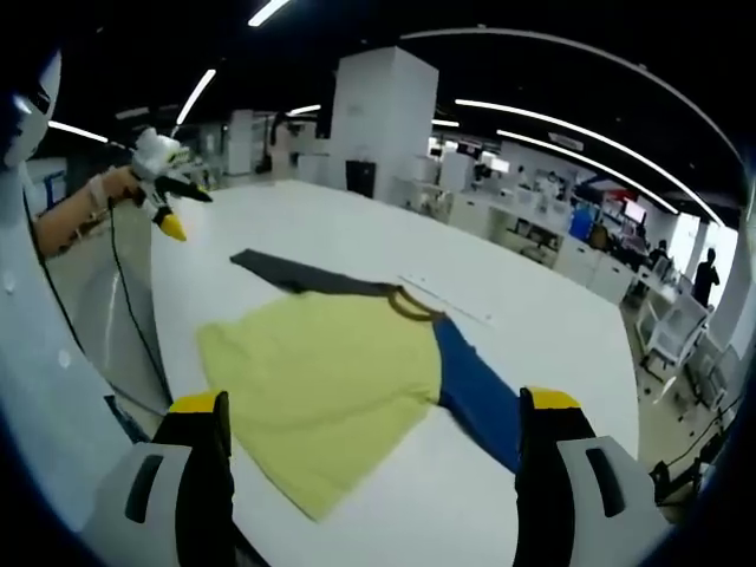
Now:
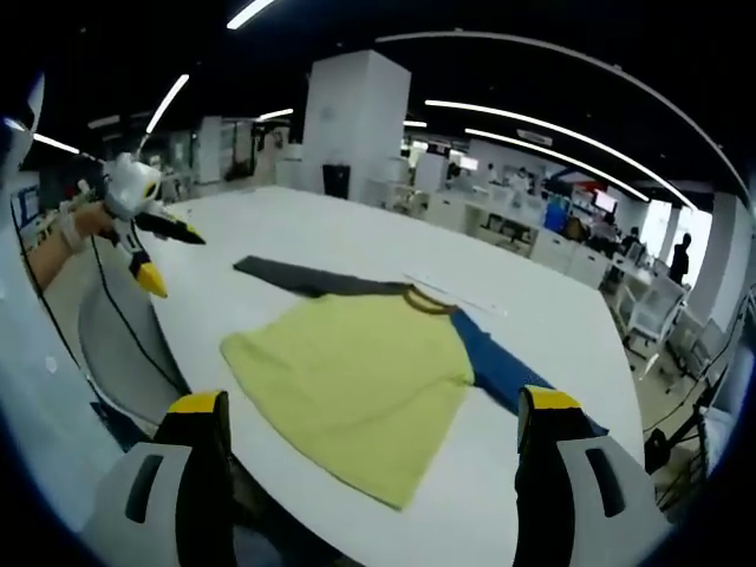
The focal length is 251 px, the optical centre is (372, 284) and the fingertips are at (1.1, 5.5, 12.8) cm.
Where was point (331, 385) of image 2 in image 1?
[286, 383]
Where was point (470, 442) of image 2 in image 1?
[414, 466]
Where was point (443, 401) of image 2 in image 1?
[399, 417]
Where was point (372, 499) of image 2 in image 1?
[292, 502]
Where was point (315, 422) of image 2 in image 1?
[262, 416]
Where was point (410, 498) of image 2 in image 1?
[329, 512]
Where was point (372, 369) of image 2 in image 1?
[332, 371]
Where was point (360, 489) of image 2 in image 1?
[283, 490]
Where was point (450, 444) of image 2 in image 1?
[392, 463]
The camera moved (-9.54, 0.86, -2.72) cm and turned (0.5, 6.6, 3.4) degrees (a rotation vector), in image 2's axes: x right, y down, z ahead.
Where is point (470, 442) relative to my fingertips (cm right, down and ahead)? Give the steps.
In image 1: (414, 466)
Lens distortion: too large to triangulate
Depth ≈ 27.3 cm
Right of the camera ≈ 13.3 cm
Down from the camera ≈ 21.5 cm
From the fingertips = (right, down, depth) - fingertips = (13.3, 21.5, 27.3) - (1.1, 5.5, 12.8) = (12.2, 16.0, 14.5) cm
Is that point where the fingertips would close? no
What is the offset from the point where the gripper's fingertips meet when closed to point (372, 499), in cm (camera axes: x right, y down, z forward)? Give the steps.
In image 1: (292, 502)
Lens distortion: too large to triangulate
Depth ≈ 20.3 cm
Right of the camera ≈ 0.0 cm
Down from the camera ≈ 23.9 cm
From the fingertips = (right, down, depth) - fingertips = (0.0, 23.9, 20.3) - (1.1, 5.5, 12.8) = (-1.1, 18.4, 7.5) cm
Is that point where the fingertips would close? no
